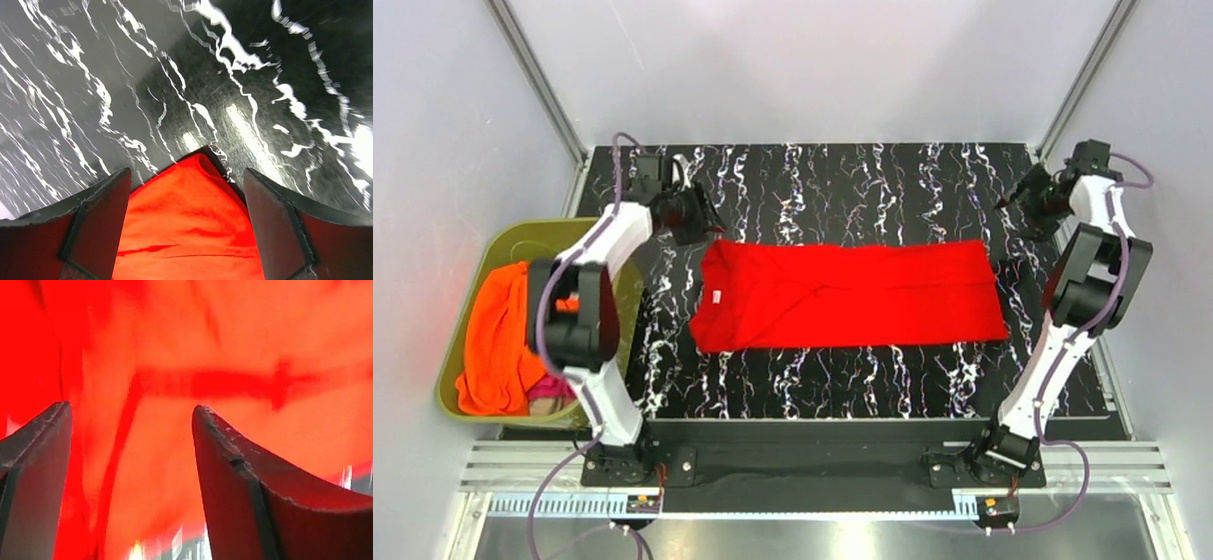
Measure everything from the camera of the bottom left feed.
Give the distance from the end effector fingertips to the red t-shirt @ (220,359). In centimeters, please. 17.4
